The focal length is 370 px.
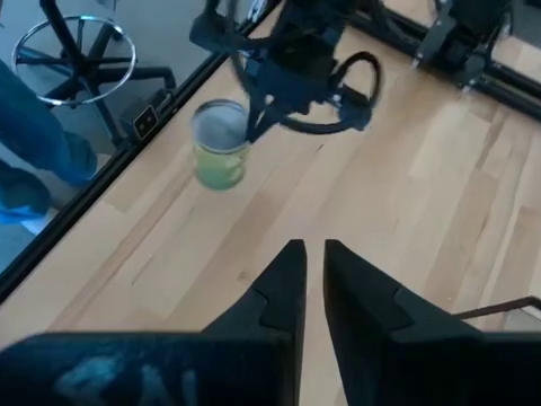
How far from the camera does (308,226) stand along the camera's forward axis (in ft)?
1.805

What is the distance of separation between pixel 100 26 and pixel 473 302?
1.763 m

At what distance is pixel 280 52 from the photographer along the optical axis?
0.303m

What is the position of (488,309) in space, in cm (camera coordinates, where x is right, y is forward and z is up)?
(24.8, 40.7, -12.1)

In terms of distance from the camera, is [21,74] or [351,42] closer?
[351,42]

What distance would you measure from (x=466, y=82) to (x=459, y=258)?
13.63 inches

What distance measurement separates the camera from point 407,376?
0.183ft

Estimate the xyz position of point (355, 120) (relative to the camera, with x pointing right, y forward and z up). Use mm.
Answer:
(80, 342, 78)

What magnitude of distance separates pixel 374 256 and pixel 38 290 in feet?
1.523

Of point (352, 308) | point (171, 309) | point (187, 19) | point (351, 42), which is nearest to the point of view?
point (352, 308)

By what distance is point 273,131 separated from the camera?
61.3 centimetres

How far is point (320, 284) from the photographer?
516 millimetres

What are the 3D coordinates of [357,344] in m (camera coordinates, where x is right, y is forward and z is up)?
(0.019, 0.079, -0.031)

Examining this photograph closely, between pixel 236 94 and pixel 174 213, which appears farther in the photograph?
pixel 236 94

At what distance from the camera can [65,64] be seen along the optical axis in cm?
144.4

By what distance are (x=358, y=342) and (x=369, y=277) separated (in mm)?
14

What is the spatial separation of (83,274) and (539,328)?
54.5 centimetres

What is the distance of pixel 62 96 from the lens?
142.1 cm

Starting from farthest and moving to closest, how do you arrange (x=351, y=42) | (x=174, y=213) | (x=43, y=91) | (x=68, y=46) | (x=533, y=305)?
(x=43, y=91) → (x=68, y=46) → (x=351, y=42) → (x=174, y=213) → (x=533, y=305)

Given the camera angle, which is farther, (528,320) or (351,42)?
(351,42)

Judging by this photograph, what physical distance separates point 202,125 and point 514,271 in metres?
0.505

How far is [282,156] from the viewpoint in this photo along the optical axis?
0.595m

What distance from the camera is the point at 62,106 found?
1485mm
